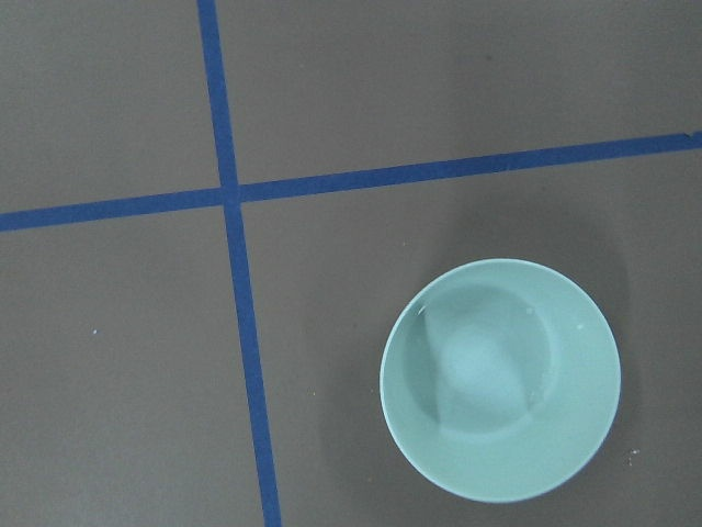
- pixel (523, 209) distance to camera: 0.297 meters
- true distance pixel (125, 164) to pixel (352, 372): 0.178 meters
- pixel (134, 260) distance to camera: 0.294 meters
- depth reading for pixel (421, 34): 0.290 meters
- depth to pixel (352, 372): 0.301 meters
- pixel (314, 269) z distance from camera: 0.297 meters
